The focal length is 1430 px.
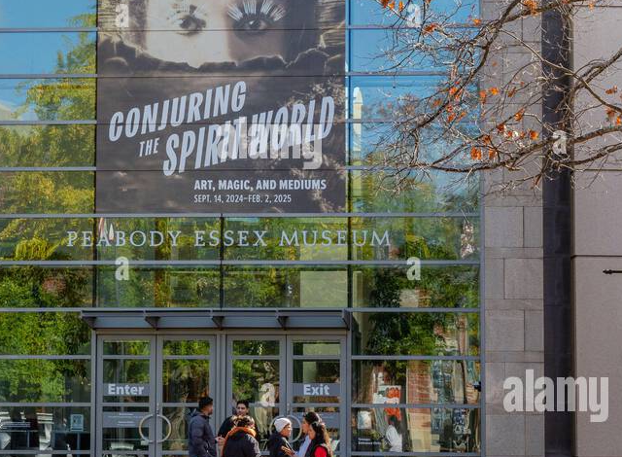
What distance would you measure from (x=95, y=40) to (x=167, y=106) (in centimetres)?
175

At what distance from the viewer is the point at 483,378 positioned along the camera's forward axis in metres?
23.3

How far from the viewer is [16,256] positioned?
24868 millimetres

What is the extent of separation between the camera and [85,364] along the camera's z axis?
968 inches

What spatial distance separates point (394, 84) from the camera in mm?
24321

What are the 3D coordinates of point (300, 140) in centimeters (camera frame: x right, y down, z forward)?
(-17, -150, 2433)

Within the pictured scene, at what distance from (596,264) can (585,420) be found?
2.57m

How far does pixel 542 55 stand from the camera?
24.6 meters

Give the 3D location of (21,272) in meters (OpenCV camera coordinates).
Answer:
(-5.03, 0.77, 24.85)

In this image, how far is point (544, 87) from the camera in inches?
903

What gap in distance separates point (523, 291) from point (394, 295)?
86.6 inches

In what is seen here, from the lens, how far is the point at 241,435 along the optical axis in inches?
694

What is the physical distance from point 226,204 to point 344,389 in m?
3.69

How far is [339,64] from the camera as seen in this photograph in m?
24.4

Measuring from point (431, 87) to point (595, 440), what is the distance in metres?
6.43

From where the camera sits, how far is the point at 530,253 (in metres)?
23.5

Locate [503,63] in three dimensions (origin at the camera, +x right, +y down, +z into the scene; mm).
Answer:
(3123, -2669, 23239)

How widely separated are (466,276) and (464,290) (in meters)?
0.23
